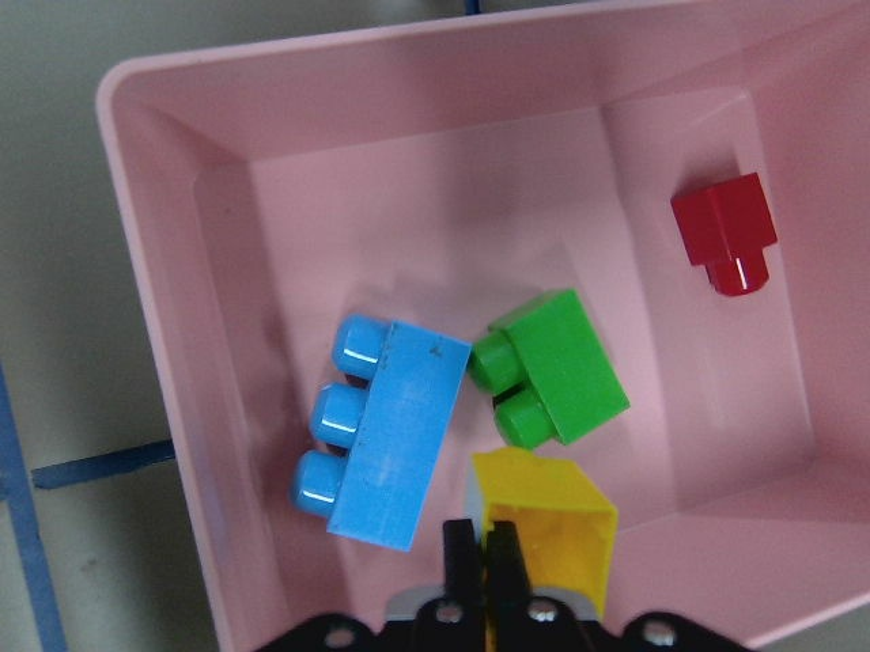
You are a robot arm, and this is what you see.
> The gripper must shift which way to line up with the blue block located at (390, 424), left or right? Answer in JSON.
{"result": "left"}
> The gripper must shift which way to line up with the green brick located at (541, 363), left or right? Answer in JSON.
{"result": "right"}
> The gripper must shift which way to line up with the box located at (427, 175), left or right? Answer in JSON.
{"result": "left"}
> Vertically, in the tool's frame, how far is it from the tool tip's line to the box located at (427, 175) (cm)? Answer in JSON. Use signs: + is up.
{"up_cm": 11.5}
